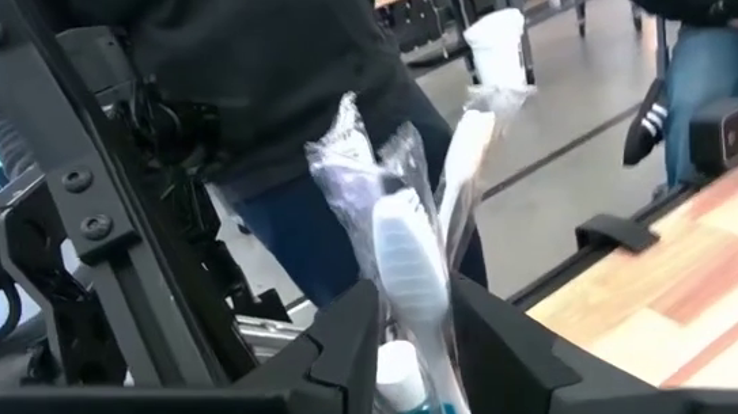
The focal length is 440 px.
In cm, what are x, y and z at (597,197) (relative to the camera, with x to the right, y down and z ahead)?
(101.1, -4.1, 194.0)

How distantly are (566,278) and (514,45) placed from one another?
299.6 centimetres

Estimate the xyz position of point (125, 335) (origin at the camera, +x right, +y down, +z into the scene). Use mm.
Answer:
(-75, 40, 136)

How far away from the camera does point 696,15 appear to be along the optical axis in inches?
45.43

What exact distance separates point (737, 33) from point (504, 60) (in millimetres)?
2028

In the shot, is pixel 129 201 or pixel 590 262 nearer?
pixel 129 201

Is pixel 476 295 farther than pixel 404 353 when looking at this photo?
No

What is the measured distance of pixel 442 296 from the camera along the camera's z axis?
0.339 ft

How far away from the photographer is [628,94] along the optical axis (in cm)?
273.5

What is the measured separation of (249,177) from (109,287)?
0.564 m

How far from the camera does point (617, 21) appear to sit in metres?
3.966

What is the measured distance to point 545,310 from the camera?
322 mm

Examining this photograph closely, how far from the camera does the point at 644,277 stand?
31.4cm

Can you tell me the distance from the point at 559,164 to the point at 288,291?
1.520 m

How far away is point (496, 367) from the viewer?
74 mm

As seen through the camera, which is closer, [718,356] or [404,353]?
[404,353]

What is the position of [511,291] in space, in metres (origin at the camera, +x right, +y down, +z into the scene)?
(0.526, 0.311, 1.612)

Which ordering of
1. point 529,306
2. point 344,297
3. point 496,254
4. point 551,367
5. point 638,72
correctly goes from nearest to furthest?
point 551,367
point 344,297
point 529,306
point 496,254
point 638,72

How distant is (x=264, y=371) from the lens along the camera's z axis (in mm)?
62

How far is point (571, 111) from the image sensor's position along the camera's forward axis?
278.8cm

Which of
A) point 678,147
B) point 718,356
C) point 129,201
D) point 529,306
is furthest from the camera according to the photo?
point 678,147

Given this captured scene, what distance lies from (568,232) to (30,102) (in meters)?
1.896

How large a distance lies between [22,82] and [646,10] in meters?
1.537
